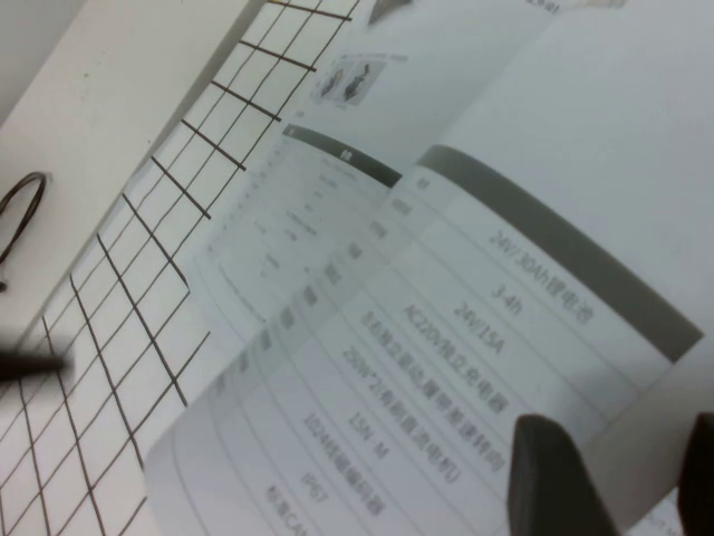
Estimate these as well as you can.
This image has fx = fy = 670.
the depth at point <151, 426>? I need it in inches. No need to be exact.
16 inches.

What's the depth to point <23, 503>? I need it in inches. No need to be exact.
19 inches.

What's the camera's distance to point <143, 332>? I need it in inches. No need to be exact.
19 inches.

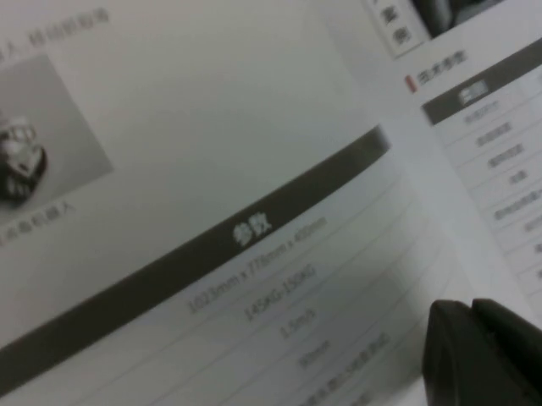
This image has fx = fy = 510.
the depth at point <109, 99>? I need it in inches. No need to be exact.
5 inches.

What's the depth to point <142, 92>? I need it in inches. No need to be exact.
6 inches.

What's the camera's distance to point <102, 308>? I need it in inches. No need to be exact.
5 inches.

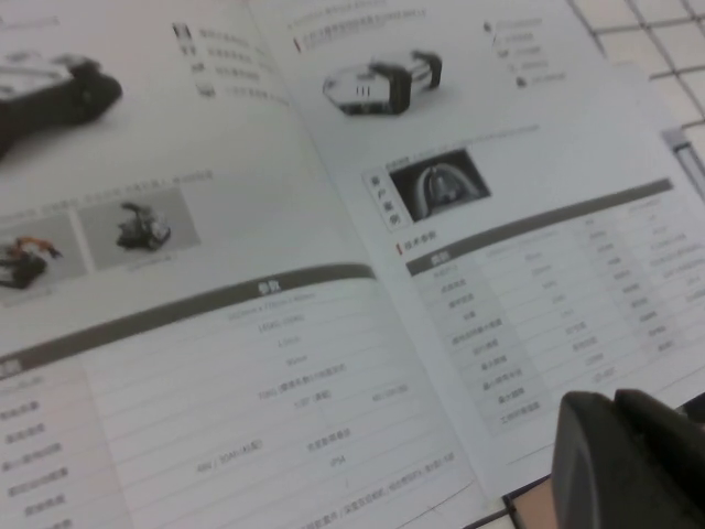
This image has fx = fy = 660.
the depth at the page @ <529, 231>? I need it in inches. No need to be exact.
14 inches.

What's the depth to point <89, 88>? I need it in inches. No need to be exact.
12 inches.

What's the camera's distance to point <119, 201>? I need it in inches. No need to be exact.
12 inches.

